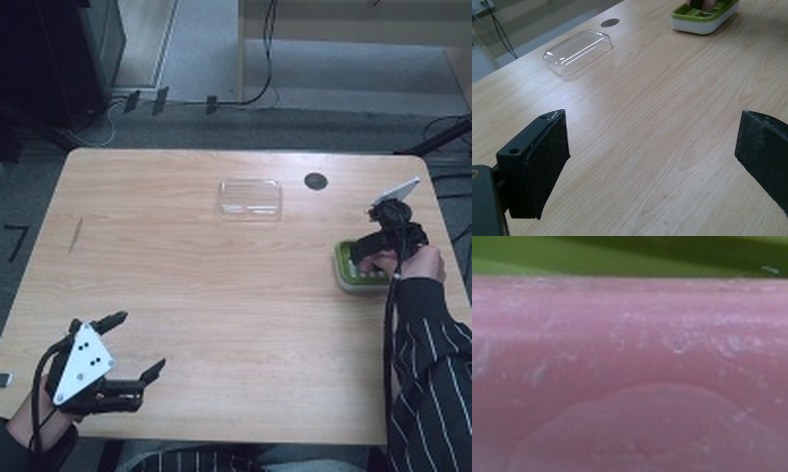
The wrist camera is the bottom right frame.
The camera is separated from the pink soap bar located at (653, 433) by 7.1cm.
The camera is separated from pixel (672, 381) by 6.9cm.
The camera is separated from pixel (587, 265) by 12.4cm.
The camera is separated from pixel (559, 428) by 7.0cm.
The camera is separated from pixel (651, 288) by 7.2cm.
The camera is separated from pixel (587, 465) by 7.2cm.
